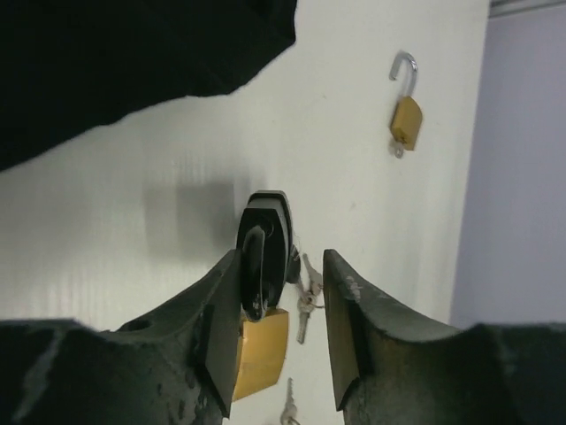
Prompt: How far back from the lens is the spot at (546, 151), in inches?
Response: That's 23.2in.

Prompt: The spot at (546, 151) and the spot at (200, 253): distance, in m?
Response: Looks like 0.643m.

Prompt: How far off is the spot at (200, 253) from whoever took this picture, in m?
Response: Its depth is about 0.202m.

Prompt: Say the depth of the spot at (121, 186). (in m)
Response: It's about 0.162m away.

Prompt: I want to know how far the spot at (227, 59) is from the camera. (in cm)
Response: Its depth is about 15.9cm.

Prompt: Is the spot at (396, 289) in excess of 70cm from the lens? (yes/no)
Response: No

